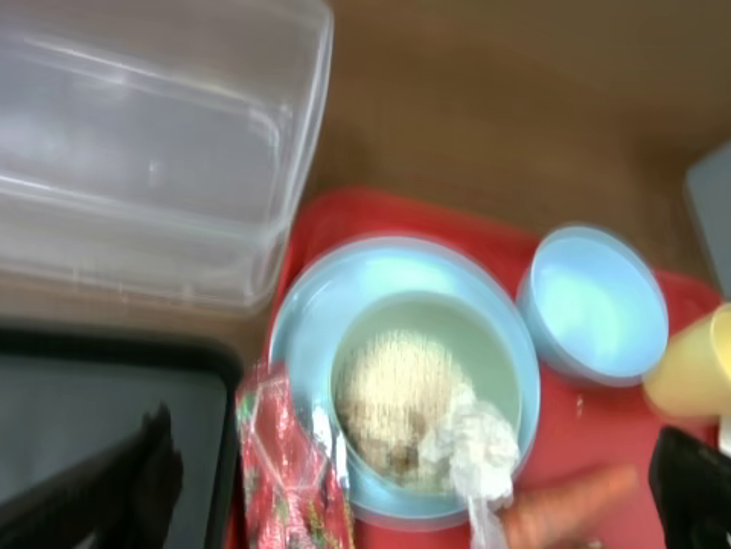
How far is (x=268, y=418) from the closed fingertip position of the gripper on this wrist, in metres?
0.186

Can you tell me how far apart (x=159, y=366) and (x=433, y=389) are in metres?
0.166

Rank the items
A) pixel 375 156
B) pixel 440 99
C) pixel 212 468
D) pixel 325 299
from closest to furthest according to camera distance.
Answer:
pixel 212 468 → pixel 325 299 → pixel 375 156 → pixel 440 99

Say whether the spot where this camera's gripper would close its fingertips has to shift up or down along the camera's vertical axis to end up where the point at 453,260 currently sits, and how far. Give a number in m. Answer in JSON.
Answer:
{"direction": "up", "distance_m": 0.045}

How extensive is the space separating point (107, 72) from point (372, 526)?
1.193 feet

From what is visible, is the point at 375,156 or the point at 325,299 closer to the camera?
the point at 325,299

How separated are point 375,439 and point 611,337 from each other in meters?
0.223

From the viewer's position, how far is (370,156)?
41.0cm

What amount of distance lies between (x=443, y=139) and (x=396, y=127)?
4.4 cm

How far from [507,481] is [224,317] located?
197 mm

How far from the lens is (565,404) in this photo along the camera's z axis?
353 millimetres

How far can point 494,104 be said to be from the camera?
0.475 metres

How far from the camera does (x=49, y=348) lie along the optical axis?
0.288m

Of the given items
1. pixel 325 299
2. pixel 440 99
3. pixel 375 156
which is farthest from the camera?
pixel 440 99

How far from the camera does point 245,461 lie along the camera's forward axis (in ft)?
0.847

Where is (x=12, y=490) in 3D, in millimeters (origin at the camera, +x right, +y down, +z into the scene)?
(-174, 107, 262)

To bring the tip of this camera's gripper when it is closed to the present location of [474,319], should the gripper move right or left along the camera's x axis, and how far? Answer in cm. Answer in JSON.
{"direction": "right", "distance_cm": 6.1}

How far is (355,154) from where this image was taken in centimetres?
40.7

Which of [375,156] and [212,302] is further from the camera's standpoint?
[375,156]

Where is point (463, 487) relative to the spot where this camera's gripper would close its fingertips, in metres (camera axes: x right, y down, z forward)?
(0.043, 0.077, 0.157)

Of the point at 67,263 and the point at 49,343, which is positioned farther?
the point at 67,263

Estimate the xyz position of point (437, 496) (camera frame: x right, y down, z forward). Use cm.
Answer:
(4.2, 12.9, 28.3)

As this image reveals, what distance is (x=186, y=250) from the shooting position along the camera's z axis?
0.331 metres

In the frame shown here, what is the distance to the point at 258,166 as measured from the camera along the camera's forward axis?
0.375 meters

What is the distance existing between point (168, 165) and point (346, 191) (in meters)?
0.125

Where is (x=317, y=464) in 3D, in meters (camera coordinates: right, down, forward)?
(-0.025, 0.101, 0.267)

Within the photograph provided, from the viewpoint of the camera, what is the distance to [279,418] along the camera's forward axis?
0.270 metres
